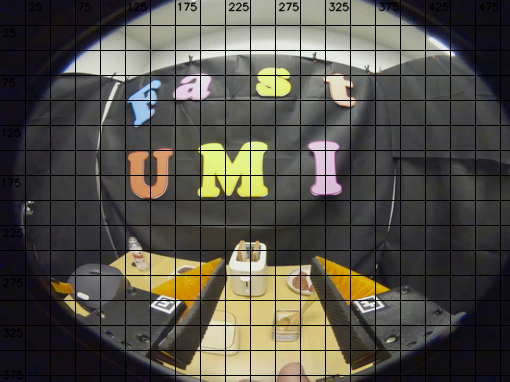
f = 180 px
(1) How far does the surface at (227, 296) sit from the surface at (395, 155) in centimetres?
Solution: 116.1 cm.
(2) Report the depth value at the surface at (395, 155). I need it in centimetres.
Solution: 71.5 cm.
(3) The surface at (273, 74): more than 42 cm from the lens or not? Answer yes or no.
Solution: Yes.
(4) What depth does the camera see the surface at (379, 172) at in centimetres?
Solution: 75.1 cm.
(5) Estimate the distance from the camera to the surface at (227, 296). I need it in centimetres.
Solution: 50.2 cm.
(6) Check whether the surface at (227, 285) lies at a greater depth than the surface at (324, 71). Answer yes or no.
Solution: No.
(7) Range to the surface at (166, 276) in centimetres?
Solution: 57.6 cm.
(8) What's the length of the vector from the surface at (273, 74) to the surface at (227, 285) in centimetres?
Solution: 124.3 cm.
